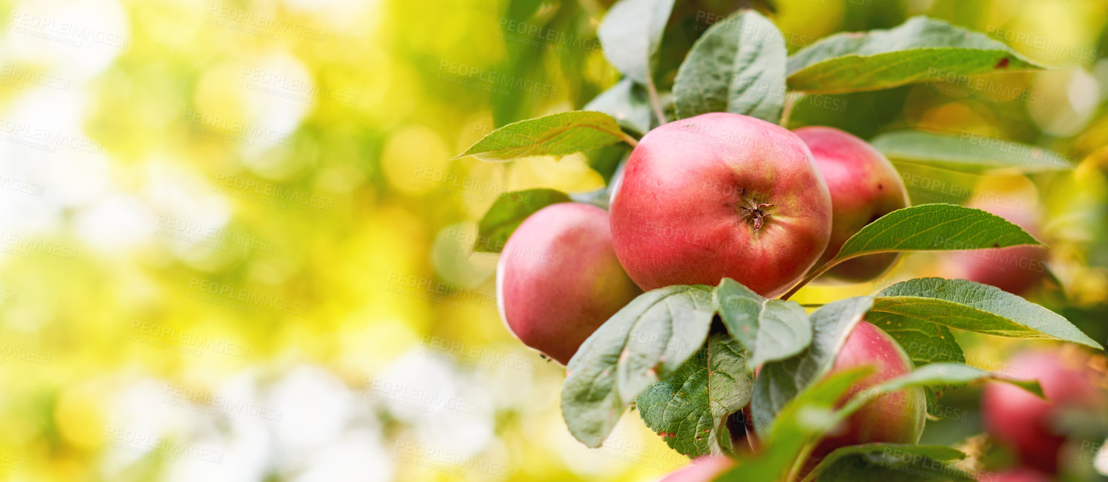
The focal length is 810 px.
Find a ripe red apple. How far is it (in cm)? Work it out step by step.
Location: (722, 205)
Edge pixels: (610, 207), (830, 203)
Apparent span = √((830 − 610)² + (207 − 203)²) = 220 px
Real span ≈ 6.6 cm
Distance from the camera = focal length × real span ÷ apparent span = 810 × 6.6 ÷ 220 = 24.3 cm
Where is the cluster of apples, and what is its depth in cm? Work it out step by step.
Location: (716, 236)
Edge pixels: (513, 236), (895, 256)
Apparent span = √((895 − 513)² + (256 − 236)²) = 383 px
Real span ≈ 11.7 cm
Distance from the camera = focal length × real span ÷ apparent span = 810 × 11.7 ÷ 383 = 24.7 cm
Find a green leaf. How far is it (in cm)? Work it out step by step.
Location: (897, 57)
Edge pixels: (789, 68), (1044, 65)
Apparent span = √((1044 − 789)² + (68 − 65)²) = 255 px
Real span ≈ 9.5 cm
Distance from the camera = focal length × real span ÷ apparent span = 810 × 9.5 ÷ 255 = 30.2 cm
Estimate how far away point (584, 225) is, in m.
0.295
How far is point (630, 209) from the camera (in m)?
0.251
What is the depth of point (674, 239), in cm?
24.0
